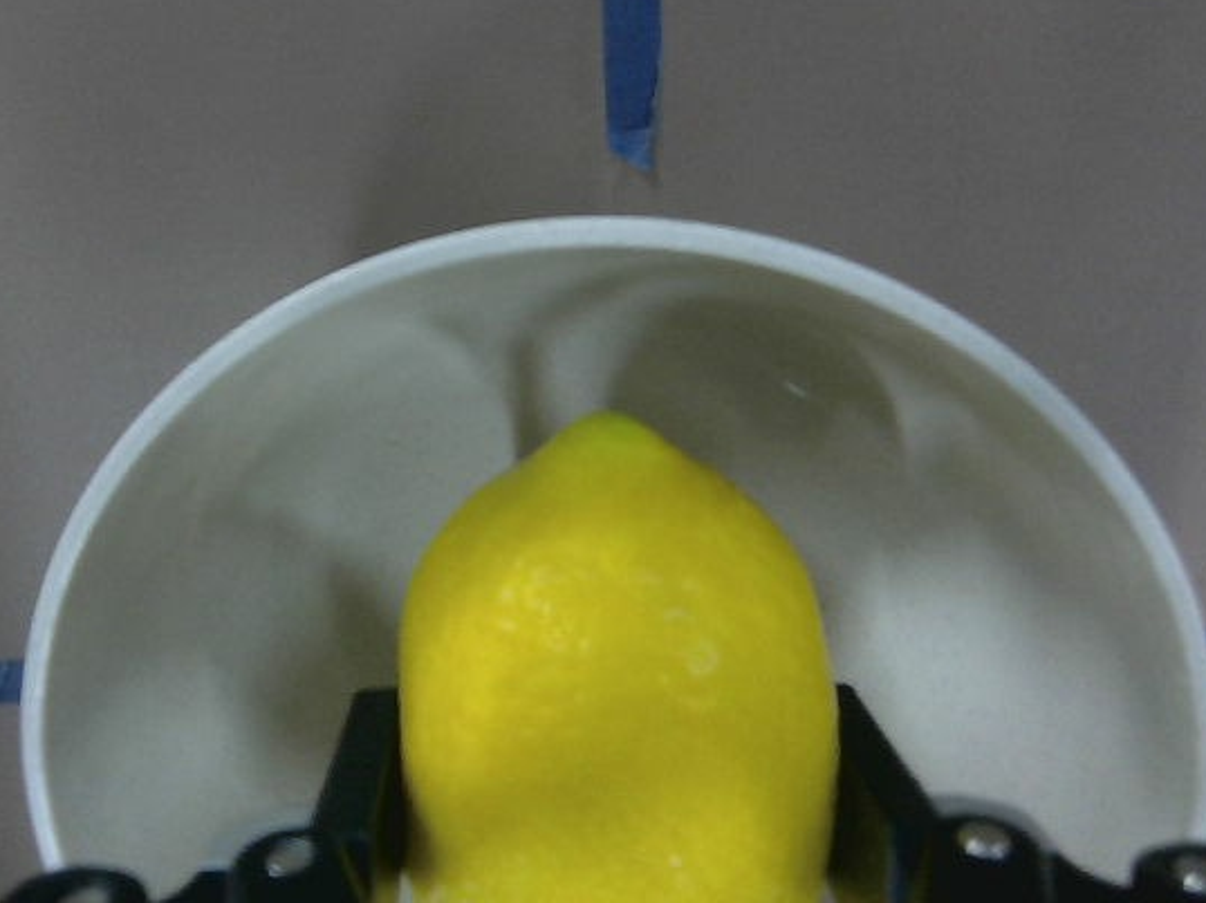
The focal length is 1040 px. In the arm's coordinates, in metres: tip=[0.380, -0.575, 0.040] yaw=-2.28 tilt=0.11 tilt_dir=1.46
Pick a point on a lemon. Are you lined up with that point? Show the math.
Lemon: pixel (622, 729)
Spot straight below the gripper: (601, 740)
Error right in the picture ~ 0.004 m
Error up in the picture ~ 0.014 m
Picture right, in the arm's axes = (cos(yaw), sin(yaw)) = (cos(-2.28), sin(-2.28)) = (-0.651, -0.759)
Picture up, in the arm's axes = (-sin(yaw), cos(yaw)) = (0.759, -0.651)
Move = error right * picture right + error up * picture up = 0.004 * (-0.651, -0.759) + 0.014 * (0.759, -0.651) = (0.008, -0.012) m
Goal = tip + move = (0.380, -0.575) + (0.008, -0.012) = (0.388, -0.587) m
Distance to move = sqrt(0.008**2 + (-0.012)**2) = 0.014 m
Lined up (within 0.02 m)? 0.014 < 0.02, so yes
